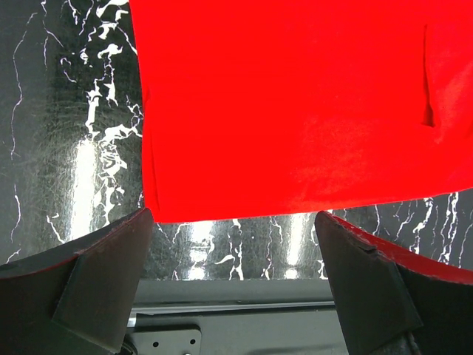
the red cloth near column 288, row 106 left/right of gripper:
right
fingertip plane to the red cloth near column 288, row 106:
19.7 centimetres
